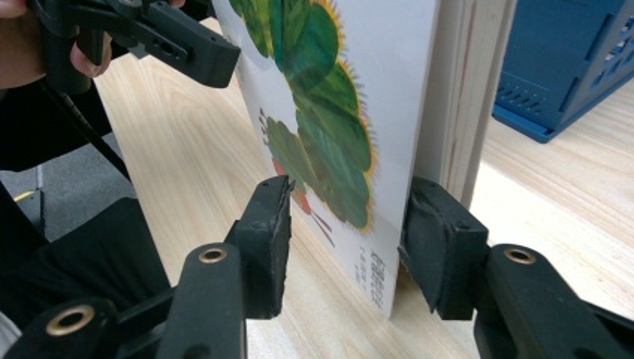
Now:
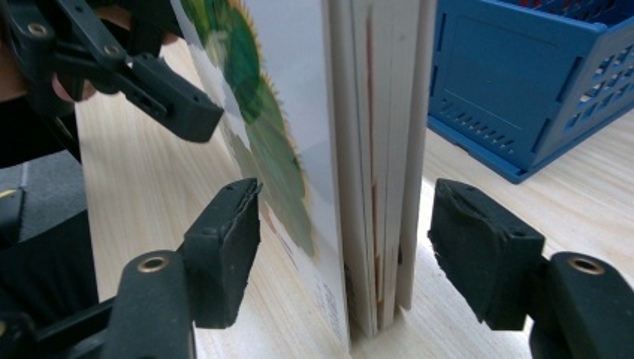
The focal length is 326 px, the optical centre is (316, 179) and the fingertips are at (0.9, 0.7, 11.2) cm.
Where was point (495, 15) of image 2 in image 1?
out of view
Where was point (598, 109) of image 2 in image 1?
[622, 65]
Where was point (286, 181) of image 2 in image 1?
[345, 158]
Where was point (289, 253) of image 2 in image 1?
[326, 231]
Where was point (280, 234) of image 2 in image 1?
[318, 213]
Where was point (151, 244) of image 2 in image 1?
[205, 224]
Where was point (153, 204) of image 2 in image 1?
[197, 187]
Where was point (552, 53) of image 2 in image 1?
[582, 13]
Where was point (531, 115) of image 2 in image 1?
[559, 76]
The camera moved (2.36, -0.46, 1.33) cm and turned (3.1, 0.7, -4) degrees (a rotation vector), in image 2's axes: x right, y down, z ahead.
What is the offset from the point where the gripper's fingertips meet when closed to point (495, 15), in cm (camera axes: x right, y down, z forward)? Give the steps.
In image 1: out of view, so can't triangulate
Estimated depth ~ 17.6 cm
Right of the camera = (x - centre x) * depth / focal length = (495 - 316) * 17.6 / 326 = 9.7 cm
Down from the camera = (y - centre y) * depth / focal length = (15 - 179) * 17.6 / 326 = -8.9 cm
Offset = (right, down, depth) - fingertips = (9.7, -8.9, 17.6) - (0.9, 0.7, 11.2) = (8.8, -9.6, 6.4) cm
Between the fingers? no
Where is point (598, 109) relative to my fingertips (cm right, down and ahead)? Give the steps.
In image 1: (622, 65)
Lens distortion: small
Corrected for the turn = (622, 65) rotated by (-3.1, -0.7, 4) degrees = (616, 106)
Disparity in x = 616 - 598 = 18 px
Pixels from centre = 616 - 316 = 300 px
Depth = (focal length * move right - pixels from centre * move ahead) / disparity = (326 * 2.36 - 300 * 1.33) / 18 = (769.36 - 399) / 18 = 370.36 / 18 = 20.6 cm
Right of the camera ~ 18.0 cm
Down from the camera ~ -4.4 cm
Offset = (right, down, depth) - fingertips = (18.0, -4.4, 20.6) - (0.9, 0.7, 11.2) = (17.1, -5.1, 9.4) cm
Between the fingers? no
